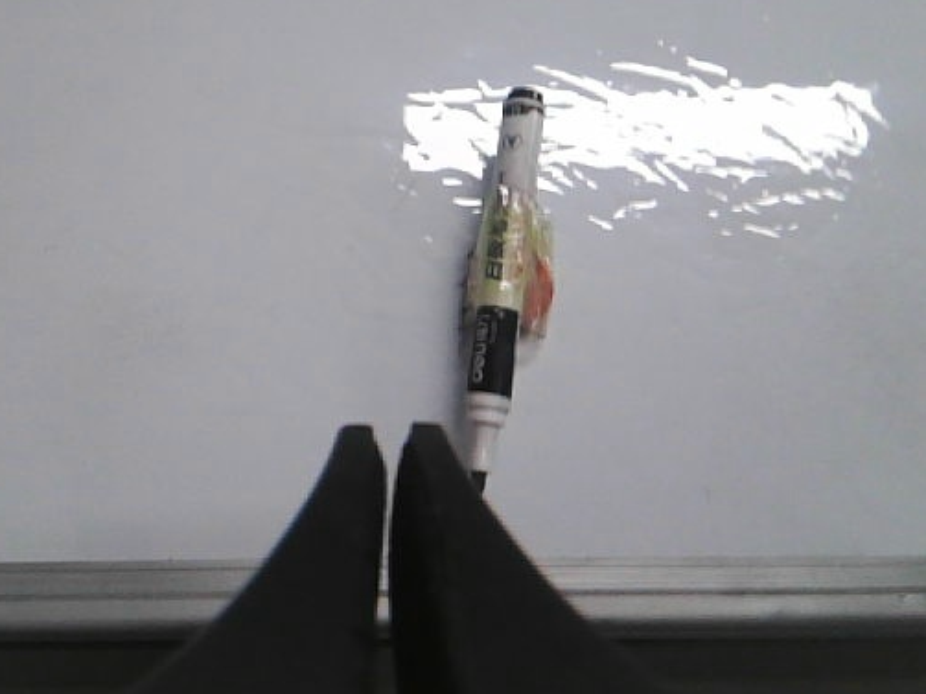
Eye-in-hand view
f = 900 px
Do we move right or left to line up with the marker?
Right.

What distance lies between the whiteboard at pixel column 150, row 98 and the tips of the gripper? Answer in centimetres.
Roughly 26.0 cm.

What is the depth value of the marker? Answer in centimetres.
Roughly 30.2 cm.

